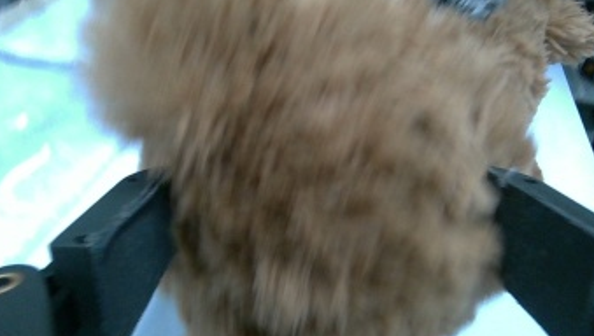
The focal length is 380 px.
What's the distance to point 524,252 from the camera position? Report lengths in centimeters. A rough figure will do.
About 8 cm.

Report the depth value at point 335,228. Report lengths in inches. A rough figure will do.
About 3 in.

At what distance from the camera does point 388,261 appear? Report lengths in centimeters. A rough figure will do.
Point 388,261 sits about 8 cm away.

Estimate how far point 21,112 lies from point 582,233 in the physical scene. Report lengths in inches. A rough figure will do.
Approximately 13 in.

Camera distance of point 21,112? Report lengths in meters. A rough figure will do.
It's 0.27 m away.

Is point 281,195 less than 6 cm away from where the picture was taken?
nope

